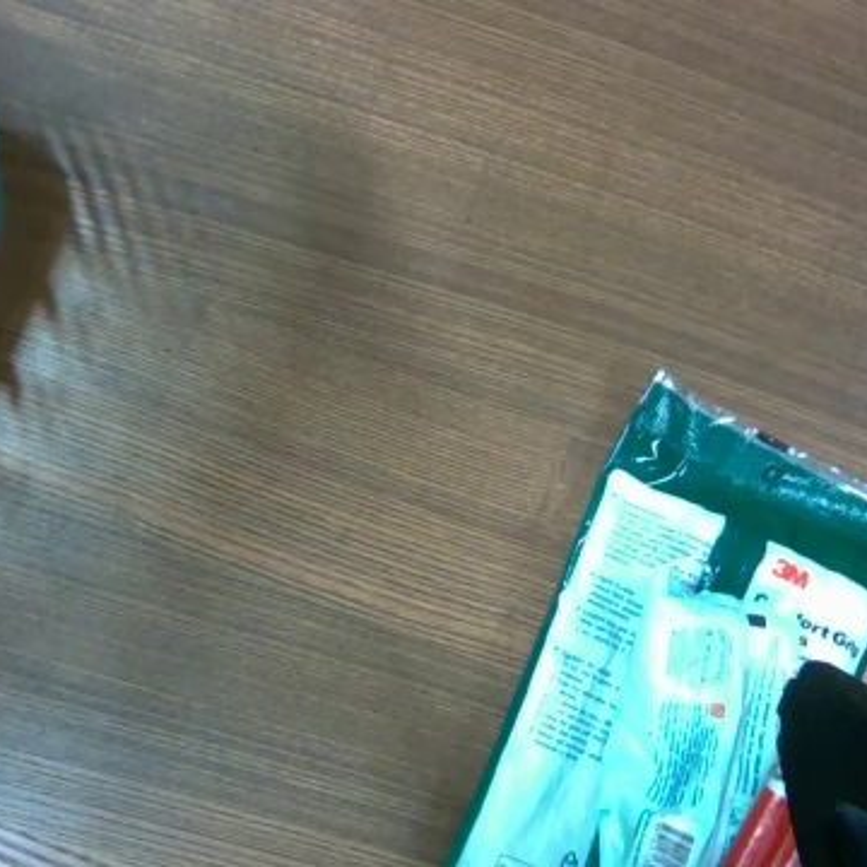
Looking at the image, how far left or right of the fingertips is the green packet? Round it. 14 cm to the right
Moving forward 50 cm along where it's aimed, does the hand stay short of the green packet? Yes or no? no
